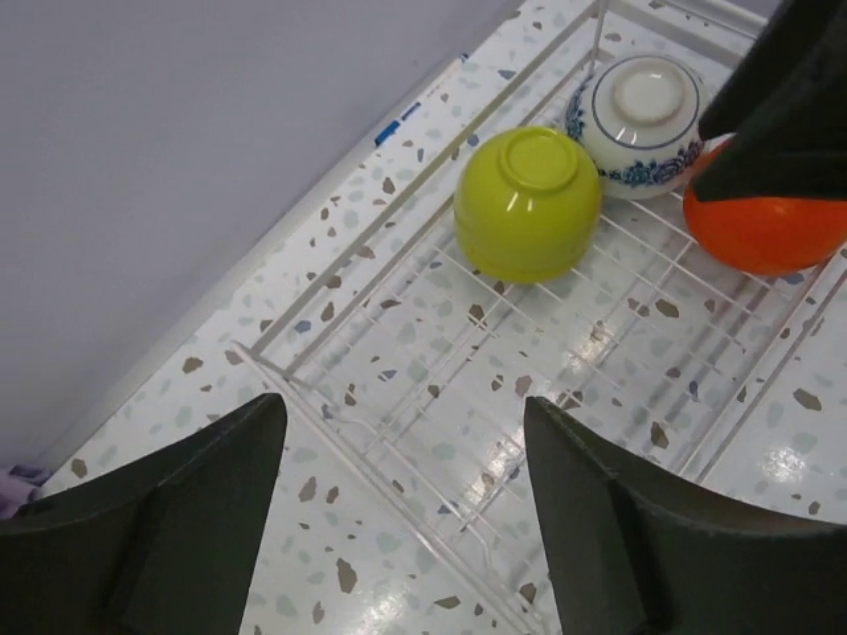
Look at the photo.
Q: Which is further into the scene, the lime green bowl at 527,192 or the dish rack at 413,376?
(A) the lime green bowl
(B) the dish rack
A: B
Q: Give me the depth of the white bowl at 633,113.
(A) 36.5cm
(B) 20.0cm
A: A
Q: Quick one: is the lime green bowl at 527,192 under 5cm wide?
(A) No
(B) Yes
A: A
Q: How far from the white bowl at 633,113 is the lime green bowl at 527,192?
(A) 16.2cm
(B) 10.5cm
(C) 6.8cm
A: B
